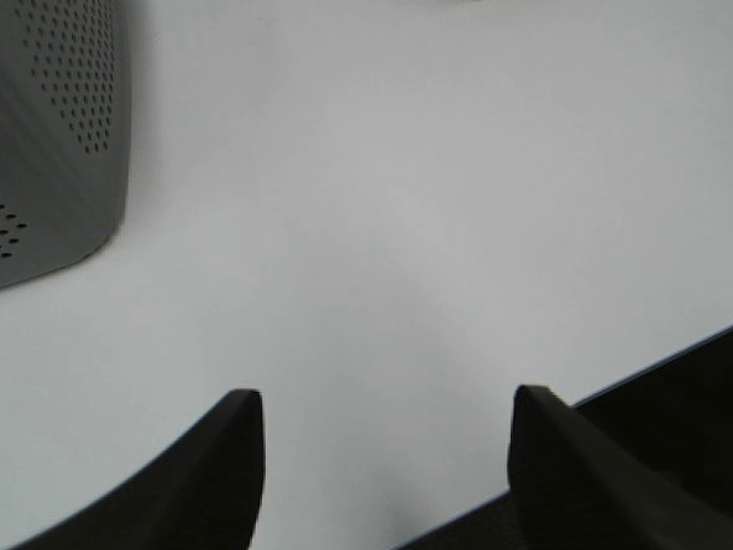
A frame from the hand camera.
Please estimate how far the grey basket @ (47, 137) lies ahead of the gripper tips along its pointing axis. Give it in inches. Around 9.1 inches to go.
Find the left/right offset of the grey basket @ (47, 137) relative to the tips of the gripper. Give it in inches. Just about 6.9 inches left.
